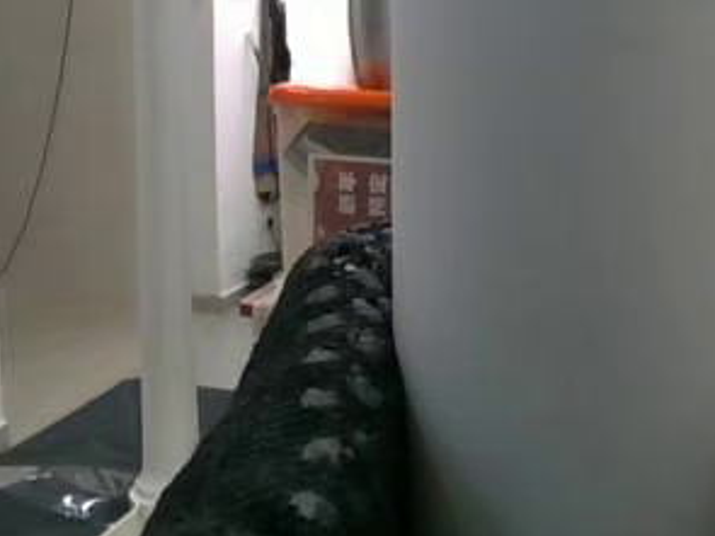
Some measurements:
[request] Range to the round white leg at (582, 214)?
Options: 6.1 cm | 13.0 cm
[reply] 6.1 cm
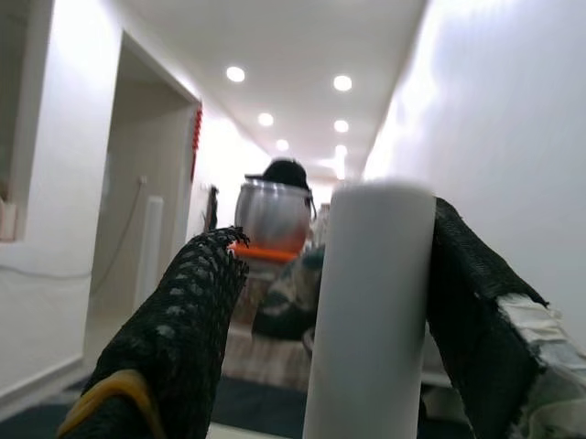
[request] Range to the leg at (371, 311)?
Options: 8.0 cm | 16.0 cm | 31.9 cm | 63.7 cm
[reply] 8.0 cm
